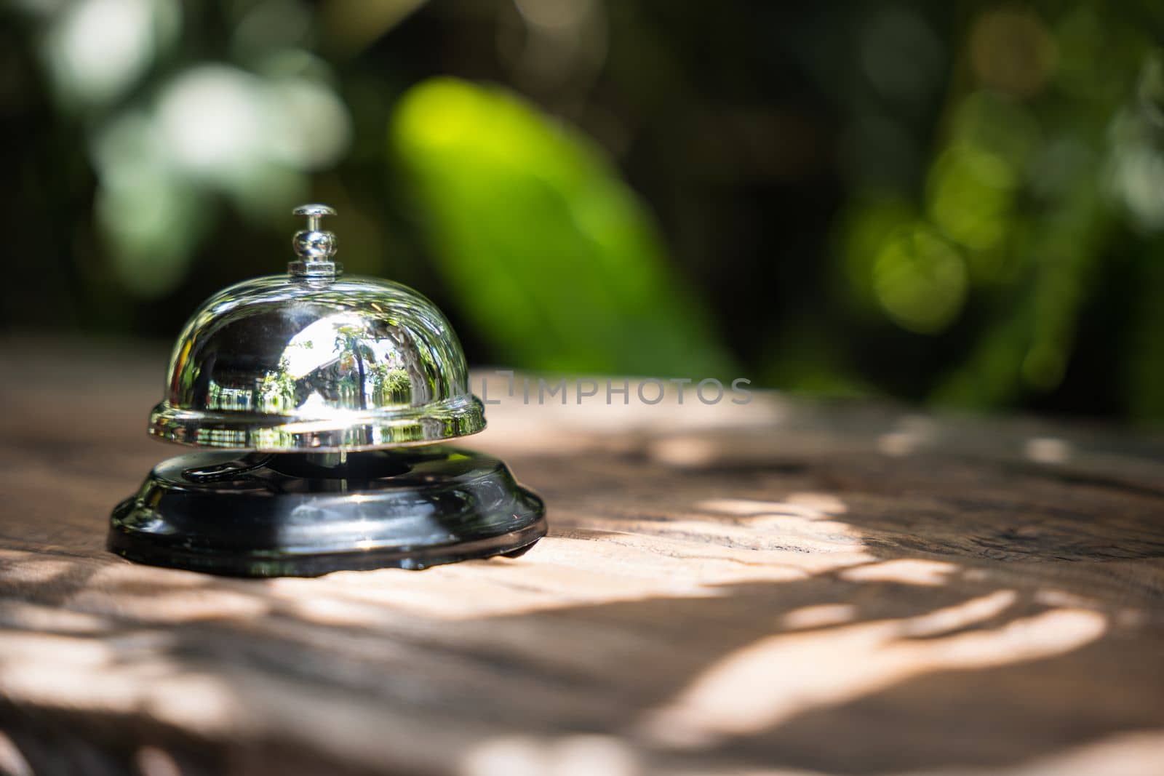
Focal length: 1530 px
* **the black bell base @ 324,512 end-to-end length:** 8.3 cm
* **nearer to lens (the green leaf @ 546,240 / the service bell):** the service bell
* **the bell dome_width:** 5.6 cm
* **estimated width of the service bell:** 7.7 cm
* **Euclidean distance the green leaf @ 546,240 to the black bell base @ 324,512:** 44.1 cm
